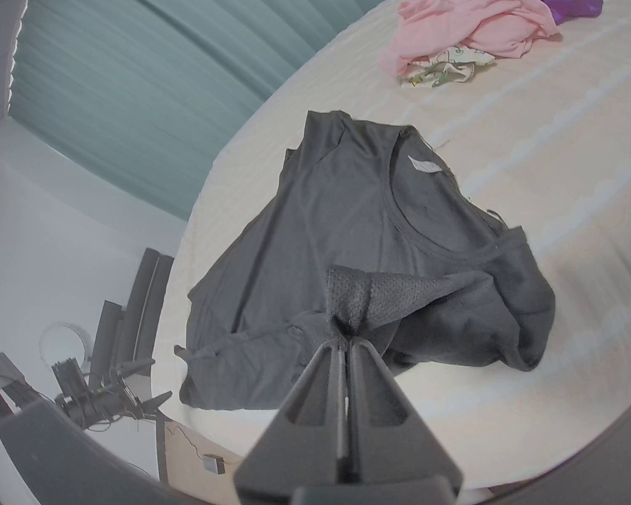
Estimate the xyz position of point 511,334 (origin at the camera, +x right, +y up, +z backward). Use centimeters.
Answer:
(11.2, -5.1, -9.4)

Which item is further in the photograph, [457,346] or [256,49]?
[256,49]

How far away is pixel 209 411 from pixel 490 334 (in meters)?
0.419

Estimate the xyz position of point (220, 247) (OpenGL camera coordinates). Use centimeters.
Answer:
(-24.0, 0.9, -53.6)

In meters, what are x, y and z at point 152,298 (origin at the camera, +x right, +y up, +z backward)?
(-1.559, -0.463, -1.840)

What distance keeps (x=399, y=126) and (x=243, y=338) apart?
0.356m

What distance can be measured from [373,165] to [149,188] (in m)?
2.531

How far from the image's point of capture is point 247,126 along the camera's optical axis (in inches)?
43.38

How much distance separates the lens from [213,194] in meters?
0.889

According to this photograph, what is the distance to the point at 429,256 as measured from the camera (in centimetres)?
16.6

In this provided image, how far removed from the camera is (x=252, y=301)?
0.330 metres

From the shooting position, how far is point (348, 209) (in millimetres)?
255

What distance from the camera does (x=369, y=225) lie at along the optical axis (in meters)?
0.224

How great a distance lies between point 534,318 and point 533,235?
62mm

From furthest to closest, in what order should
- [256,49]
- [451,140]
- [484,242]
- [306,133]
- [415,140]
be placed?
[256,49]
[306,133]
[415,140]
[451,140]
[484,242]

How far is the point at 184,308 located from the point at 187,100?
5.051 ft

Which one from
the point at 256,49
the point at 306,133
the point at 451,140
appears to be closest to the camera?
the point at 451,140

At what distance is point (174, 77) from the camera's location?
3.621 ft

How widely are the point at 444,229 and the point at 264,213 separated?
12.90 inches

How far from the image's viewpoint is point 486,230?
0.134 m

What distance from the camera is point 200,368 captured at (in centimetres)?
36.5

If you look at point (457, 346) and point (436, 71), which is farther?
point (436, 71)

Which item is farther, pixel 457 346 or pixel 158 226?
pixel 158 226
